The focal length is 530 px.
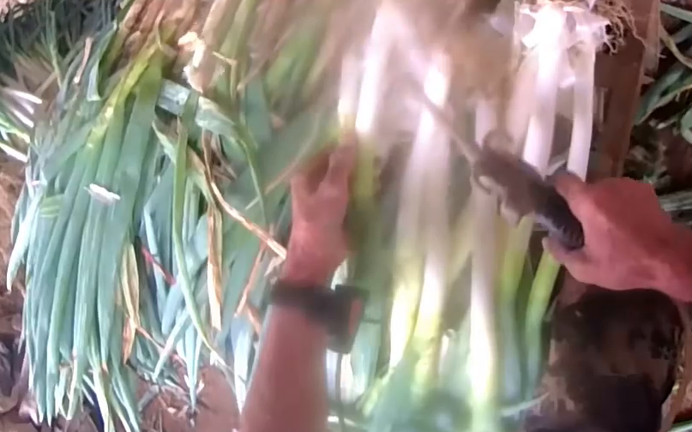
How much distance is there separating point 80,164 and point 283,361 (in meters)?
0.487

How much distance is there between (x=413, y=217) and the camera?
552 mm

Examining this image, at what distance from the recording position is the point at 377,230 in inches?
22.32

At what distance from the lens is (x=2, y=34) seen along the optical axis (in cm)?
164.5

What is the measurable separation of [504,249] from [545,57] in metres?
0.200

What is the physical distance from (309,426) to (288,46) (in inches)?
18.95

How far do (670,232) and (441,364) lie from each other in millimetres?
324

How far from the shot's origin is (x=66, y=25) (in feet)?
5.837

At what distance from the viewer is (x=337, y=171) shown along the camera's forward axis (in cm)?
51.7

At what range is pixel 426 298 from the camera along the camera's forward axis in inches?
22.76

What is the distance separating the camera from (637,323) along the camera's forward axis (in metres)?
0.398

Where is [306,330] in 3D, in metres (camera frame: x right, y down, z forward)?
(-0.038, 0.104, 0.468)

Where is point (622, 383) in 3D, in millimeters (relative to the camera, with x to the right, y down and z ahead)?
(228, 161, 402)

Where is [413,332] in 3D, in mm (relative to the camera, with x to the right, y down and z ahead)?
(72, 134, 591)

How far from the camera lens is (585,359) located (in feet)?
1.379

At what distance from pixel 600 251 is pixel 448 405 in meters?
0.309

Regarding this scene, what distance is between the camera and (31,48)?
1673mm
